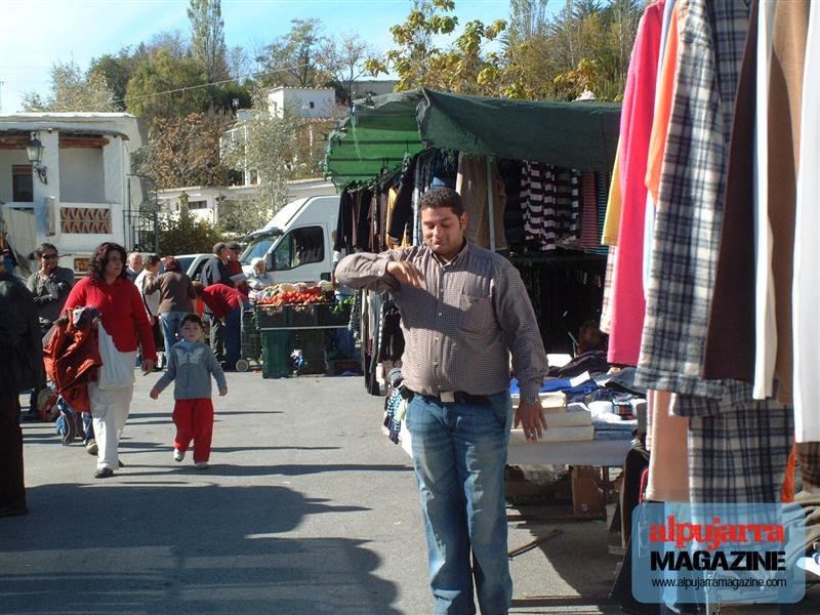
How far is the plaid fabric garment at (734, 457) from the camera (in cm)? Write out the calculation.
Opposite edges: (688, 445), (792, 445)
Actual size ≈ 29.8 cm
Size in the image = 792 − 688 = 104 px
Focal length ≈ 1150 px
Depth = focal length × actual size ÷ size in the image = 1150 × 29.8 ÷ 104 = 329.5 cm
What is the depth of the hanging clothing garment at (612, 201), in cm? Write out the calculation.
Opposite edges: (620, 146), (608, 246)
Actual size ≈ 36.4 cm
Size in the image = √((620 − 608)² + (246 − 146)²) = 101 px
Depth = focal length × actual size ÷ size in the image = 1150 × 36.4 ÷ 101 = 414.5 cm
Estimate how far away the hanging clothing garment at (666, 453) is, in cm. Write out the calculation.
Opposite edges: (667, 392), (666, 502)
Actual size ≈ 33.5 cm
Size in the image = √((667 − 666)² + (502 − 392)²) = 110 px
Depth = focal length × actual size ÷ size in the image = 1150 × 33.5 ÷ 110 = 350.2 cm
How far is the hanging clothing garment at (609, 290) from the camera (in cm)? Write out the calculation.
Opposite edges: (614, 247), (604, 333)
Actual size ≈ 30.5 cm
Size in the image = √((614 − 604)² + (333 − 247)²) = 87 px
Depth = focal length × actual size ÷ size in the image = 1150 × 30.5 ÷ 87 = 403.2 cm
